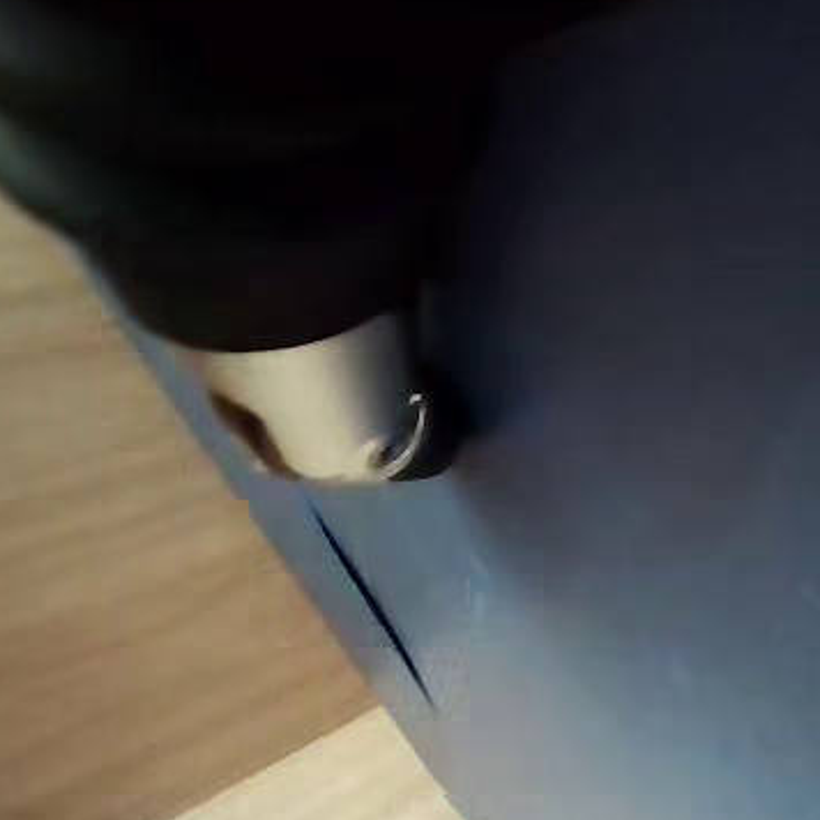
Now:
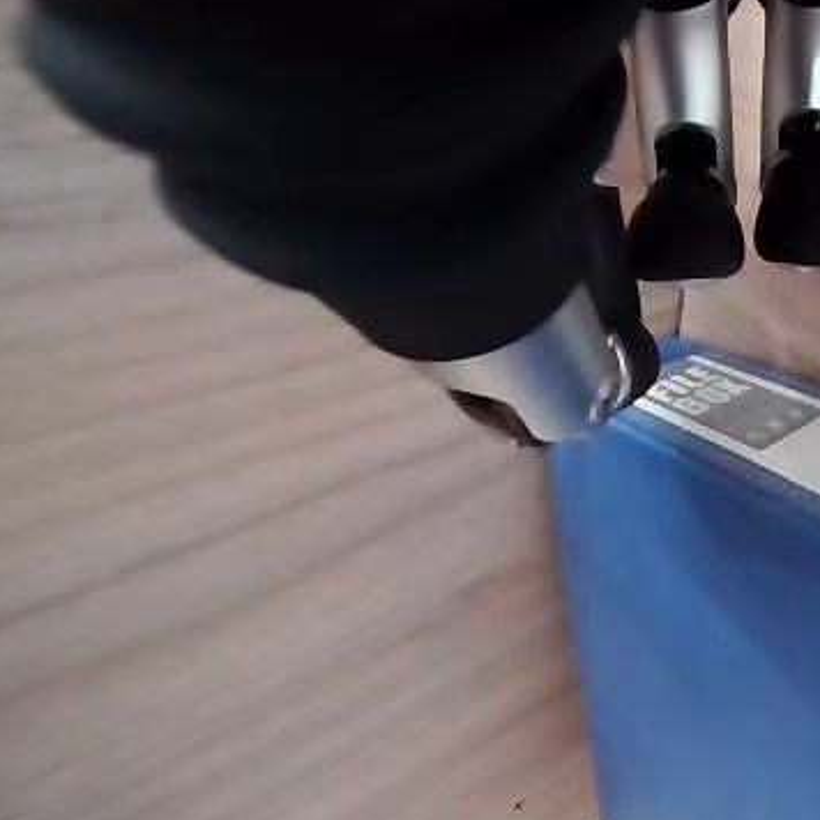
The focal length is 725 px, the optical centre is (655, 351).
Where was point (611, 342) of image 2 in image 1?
on the gripper
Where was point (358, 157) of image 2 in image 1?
on the gripper
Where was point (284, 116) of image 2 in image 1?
on the gripper
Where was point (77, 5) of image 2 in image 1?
on the gripper
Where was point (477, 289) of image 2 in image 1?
on the gripper
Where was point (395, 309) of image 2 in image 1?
on the gripper
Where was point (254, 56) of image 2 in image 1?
on the gripper
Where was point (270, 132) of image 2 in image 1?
on the gripper
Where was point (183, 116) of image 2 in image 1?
on the gripper
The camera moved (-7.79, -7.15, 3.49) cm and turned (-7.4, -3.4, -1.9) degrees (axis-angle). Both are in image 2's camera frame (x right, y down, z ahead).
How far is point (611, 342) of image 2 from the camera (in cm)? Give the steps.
In image 1: it moves with the camera, so can't triangulate
Estimated depth: about 10.5 cm
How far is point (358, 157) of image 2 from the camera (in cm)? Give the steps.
In image 1: it moves with the camera, so can't triangulate
Estimated depth: about 5.8 cm
